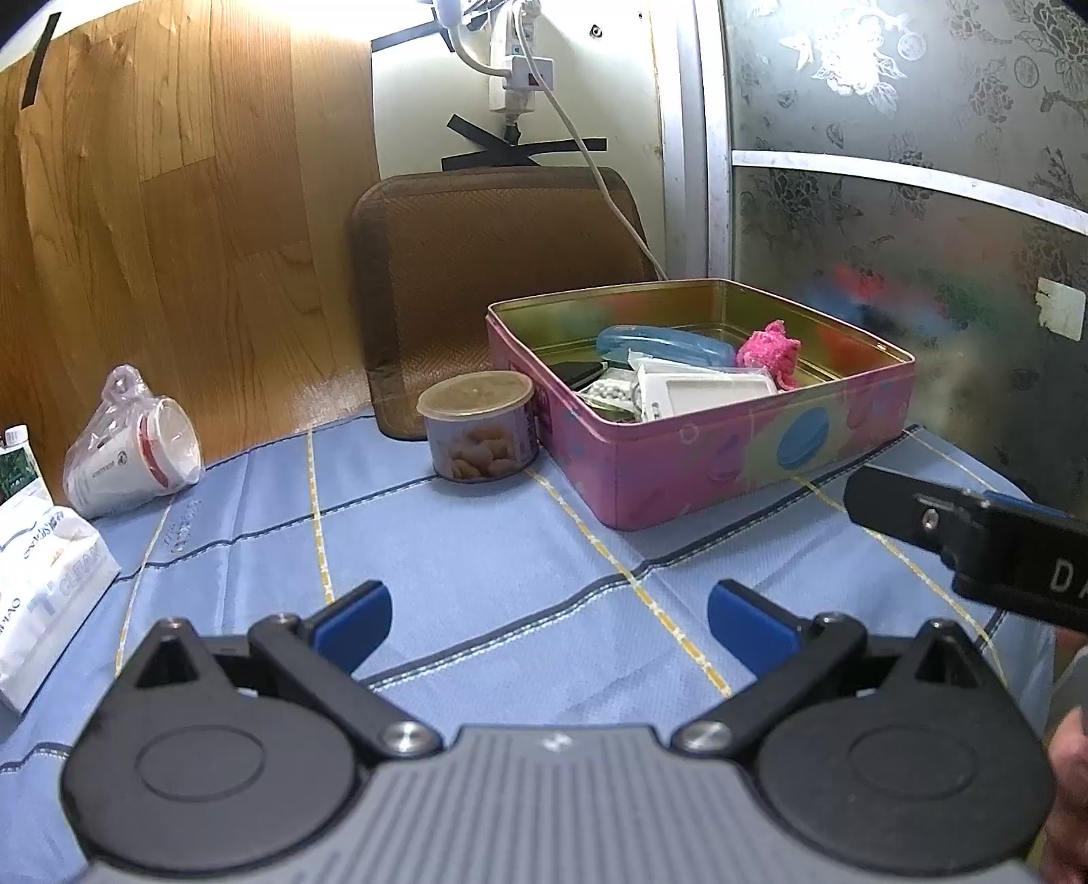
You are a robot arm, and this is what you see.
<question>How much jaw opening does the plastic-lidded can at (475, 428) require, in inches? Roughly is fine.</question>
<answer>3</answer>
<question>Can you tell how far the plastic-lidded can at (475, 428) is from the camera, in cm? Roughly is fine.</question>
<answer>32</answer>
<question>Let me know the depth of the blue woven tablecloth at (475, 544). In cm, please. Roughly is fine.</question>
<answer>28</answer>
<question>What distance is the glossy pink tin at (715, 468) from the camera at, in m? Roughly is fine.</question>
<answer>0.28</answer>
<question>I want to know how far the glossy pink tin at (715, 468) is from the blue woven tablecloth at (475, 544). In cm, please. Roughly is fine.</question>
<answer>14</answer>
